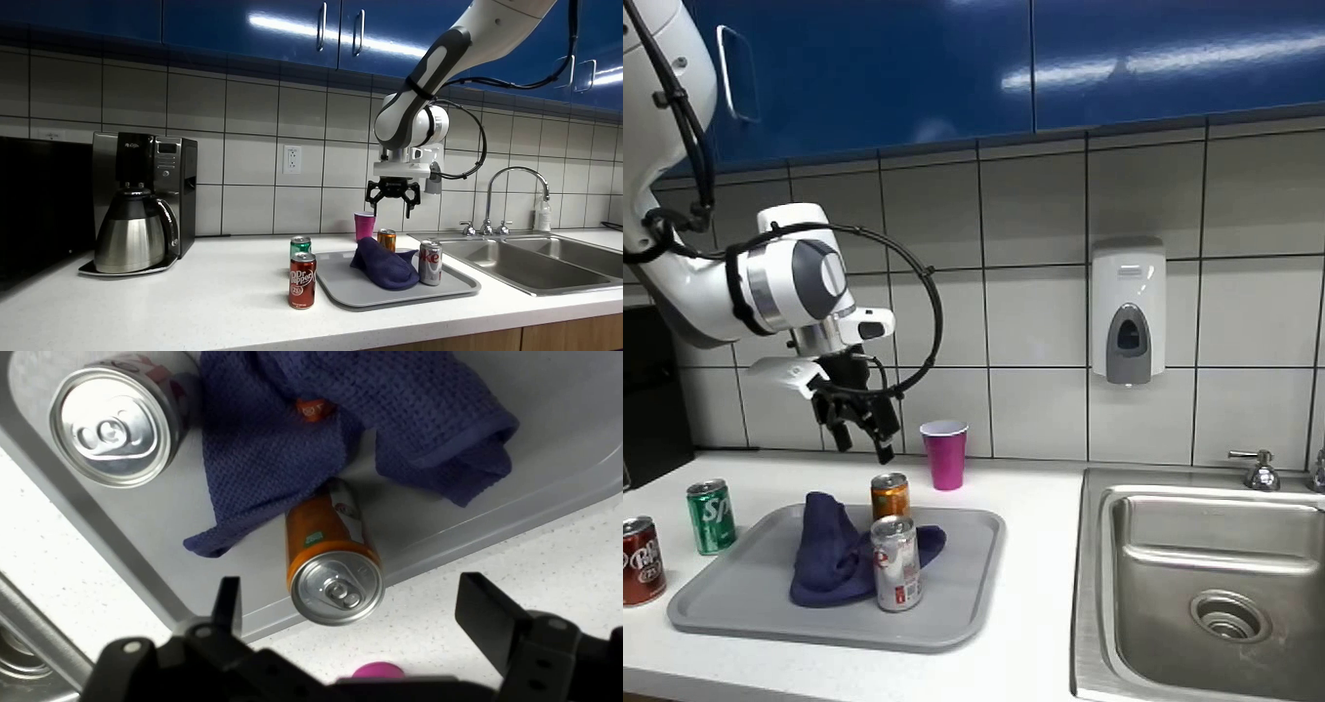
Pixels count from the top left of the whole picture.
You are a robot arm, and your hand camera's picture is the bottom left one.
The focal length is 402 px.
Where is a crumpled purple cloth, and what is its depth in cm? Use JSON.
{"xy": [270, 450], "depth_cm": 28.7}
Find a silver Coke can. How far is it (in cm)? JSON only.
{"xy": [110, 428], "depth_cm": 18.1}
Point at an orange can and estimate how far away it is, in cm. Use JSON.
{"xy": [325, 528], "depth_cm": 23.5}
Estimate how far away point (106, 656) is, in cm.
10.3
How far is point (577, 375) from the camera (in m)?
0.27
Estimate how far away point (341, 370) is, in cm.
19.6
